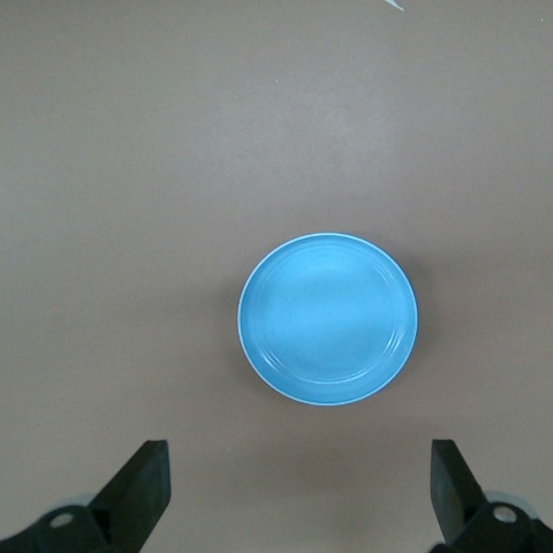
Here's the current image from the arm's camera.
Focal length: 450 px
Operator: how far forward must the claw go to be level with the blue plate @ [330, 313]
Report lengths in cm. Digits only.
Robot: 34.6
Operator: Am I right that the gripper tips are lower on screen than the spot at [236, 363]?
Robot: yes
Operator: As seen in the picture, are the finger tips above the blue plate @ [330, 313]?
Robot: no
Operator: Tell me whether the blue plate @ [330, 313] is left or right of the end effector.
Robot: right
